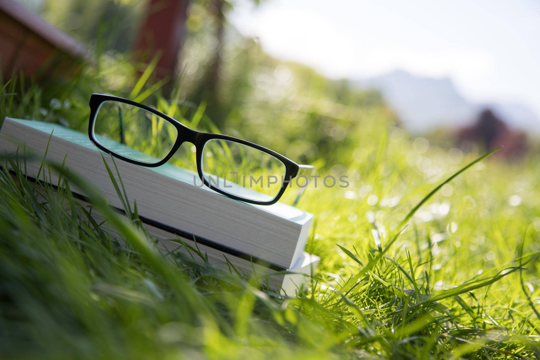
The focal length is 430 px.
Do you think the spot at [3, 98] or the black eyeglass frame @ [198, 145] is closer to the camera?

It's the black eyeglass frame @ [198, 145].

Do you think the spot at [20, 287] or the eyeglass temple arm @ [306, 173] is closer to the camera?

It's the spot at [20, 287].

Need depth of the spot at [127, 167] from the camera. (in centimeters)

About 21.7 cm.

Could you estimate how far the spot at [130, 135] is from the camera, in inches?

12.4 in or so.

